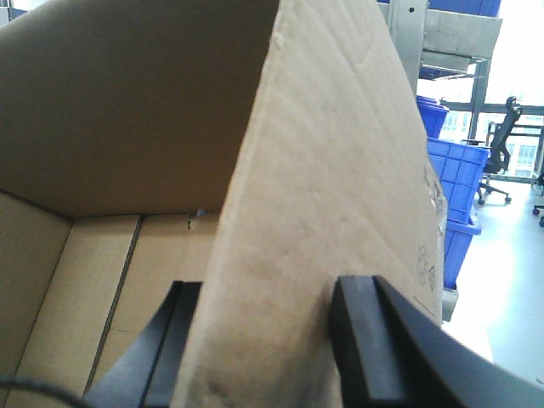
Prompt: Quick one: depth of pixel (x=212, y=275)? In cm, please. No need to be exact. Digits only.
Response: 8

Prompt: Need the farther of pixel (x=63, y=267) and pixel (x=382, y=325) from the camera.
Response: pixel (x=63, y=267)

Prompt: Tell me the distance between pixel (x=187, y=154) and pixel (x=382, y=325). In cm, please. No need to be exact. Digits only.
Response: 25

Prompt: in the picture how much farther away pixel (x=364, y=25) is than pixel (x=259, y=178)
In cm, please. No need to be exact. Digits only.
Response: 6

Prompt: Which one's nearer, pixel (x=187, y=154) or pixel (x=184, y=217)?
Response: pixel (x=187, y=154)

